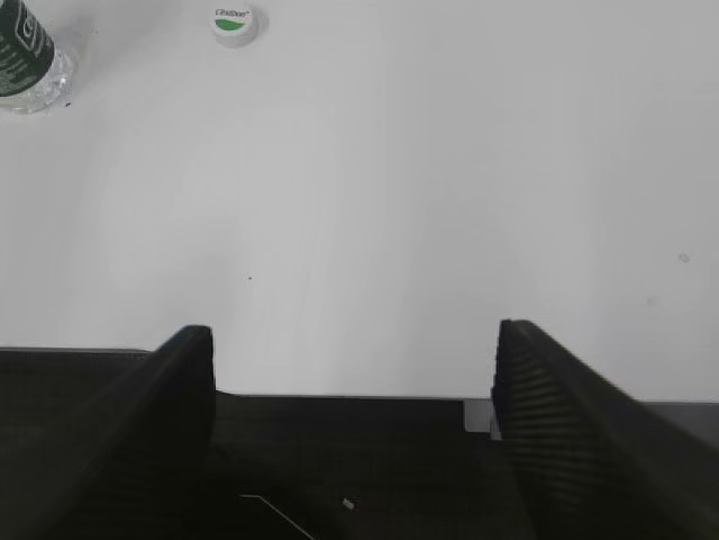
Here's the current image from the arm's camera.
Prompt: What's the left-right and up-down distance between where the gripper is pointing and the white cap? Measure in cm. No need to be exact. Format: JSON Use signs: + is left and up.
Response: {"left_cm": 8, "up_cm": 6}

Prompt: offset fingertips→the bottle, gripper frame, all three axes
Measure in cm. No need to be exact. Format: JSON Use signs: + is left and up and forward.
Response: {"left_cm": 19, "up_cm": 3, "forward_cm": 26}

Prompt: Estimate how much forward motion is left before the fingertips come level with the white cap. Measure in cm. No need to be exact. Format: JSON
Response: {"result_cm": 31}

